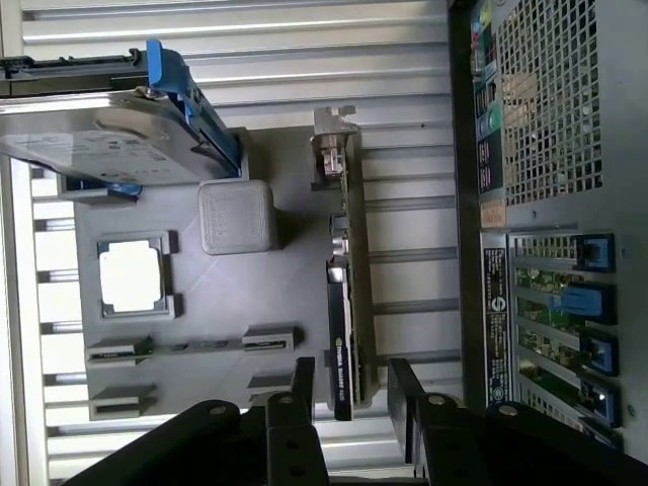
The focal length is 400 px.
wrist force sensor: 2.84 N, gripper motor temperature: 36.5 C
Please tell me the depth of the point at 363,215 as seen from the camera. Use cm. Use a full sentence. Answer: Measured from the camera, the point at 363,215 is 29.7cm away.
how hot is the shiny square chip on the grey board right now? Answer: can't tell from a photo
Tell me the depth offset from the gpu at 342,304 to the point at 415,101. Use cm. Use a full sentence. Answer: The extra depth of the point at 415,101 over the gpu at 342,304 is 7.9cm.
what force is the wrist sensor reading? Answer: the wrist force sensor reads 2.84 N.
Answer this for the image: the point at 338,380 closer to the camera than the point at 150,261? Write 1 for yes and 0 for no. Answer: 1
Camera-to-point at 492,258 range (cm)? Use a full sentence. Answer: The point at 492,258 appears at a camera distance of 28.4cm.
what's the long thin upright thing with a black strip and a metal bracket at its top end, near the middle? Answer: it looks like a graphics card seen edge-on.
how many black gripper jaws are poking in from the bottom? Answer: two of them
